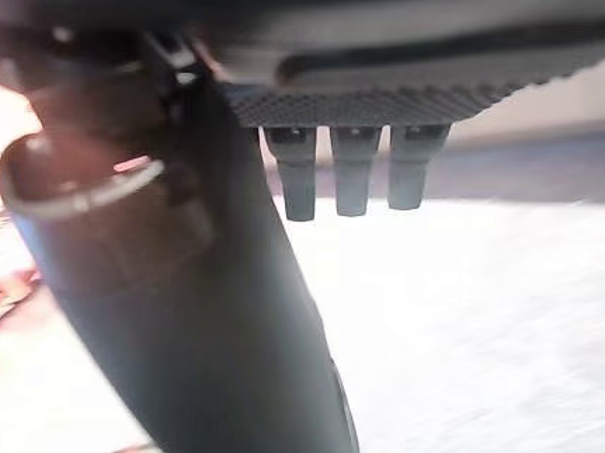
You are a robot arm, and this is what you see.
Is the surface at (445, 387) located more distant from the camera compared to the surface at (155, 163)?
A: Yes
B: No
A: Yes
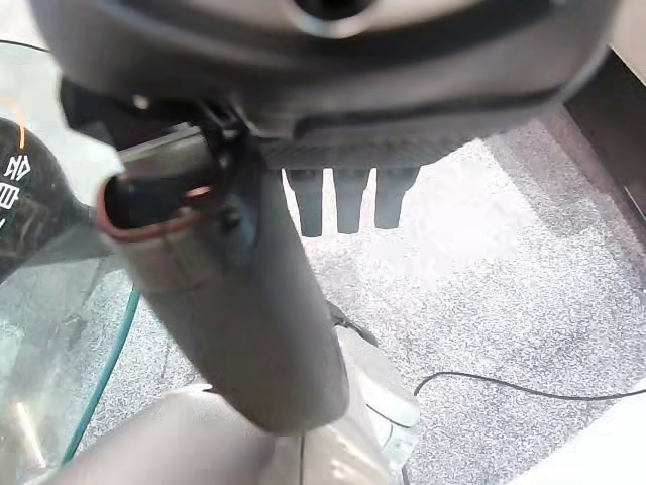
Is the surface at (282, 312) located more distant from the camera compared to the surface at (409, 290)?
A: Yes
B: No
B: No
